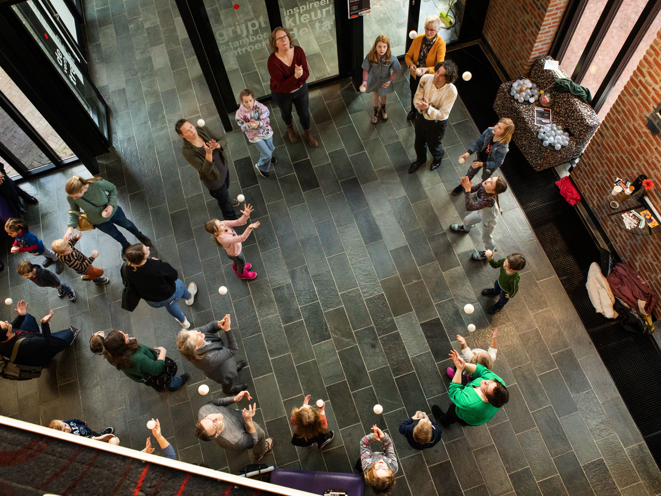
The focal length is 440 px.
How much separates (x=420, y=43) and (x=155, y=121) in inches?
158

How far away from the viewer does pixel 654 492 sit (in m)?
4.15

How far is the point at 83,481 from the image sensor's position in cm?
164

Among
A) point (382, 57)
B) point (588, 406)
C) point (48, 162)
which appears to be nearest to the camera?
point (588, 406)

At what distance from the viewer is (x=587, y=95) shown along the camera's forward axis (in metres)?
5.50

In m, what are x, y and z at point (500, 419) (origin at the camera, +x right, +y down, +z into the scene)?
(1.78, 1.78, 4.52)

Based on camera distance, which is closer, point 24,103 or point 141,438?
point 141,438

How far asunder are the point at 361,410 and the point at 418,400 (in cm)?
61

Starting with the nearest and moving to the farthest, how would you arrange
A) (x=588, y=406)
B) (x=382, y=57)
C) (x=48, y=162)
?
(x=588, y=406) → (x=382, y=57) → (x=48, y=162)

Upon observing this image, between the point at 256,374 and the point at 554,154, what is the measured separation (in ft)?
15.0

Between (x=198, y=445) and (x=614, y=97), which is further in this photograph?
(x=614, y=97)

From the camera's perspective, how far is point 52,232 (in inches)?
232

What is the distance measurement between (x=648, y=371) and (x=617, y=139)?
258 centimetres

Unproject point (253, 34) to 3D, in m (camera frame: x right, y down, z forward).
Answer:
(-1.01, -2.82, 5.79)

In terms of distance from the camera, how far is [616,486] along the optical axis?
4.18m

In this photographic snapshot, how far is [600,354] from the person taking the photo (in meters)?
4.78

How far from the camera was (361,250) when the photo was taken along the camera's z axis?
549 centimetres

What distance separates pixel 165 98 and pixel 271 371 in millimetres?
4583

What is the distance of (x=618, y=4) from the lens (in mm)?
4933

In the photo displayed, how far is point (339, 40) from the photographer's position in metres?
6.28

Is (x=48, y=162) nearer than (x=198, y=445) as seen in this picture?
No

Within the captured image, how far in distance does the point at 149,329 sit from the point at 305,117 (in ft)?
10.9

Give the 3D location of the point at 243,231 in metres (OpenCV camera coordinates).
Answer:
(-1.15, -0.22, 5.78)
